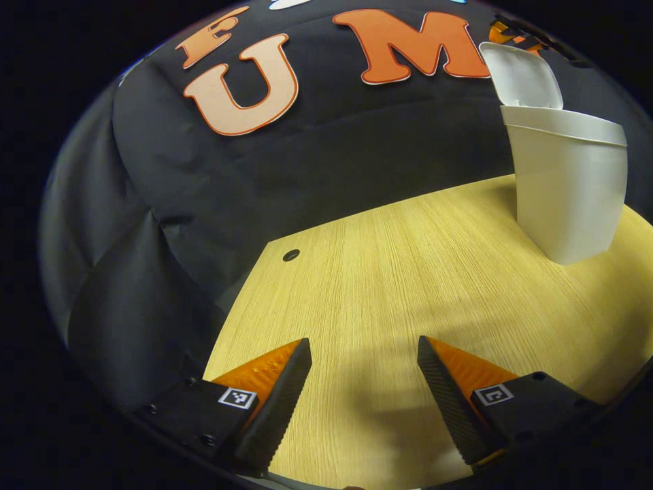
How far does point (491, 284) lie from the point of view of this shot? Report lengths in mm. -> I'd say 224 millimetres.
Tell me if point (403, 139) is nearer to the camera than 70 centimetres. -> Yes
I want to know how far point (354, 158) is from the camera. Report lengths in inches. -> Approximately 17.0 inches.
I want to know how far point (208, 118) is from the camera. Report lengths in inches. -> Its depth is about 14.3 inches.
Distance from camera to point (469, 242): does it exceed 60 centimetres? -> No
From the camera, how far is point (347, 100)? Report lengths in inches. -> It's roughly 13.6 inches from the lens.
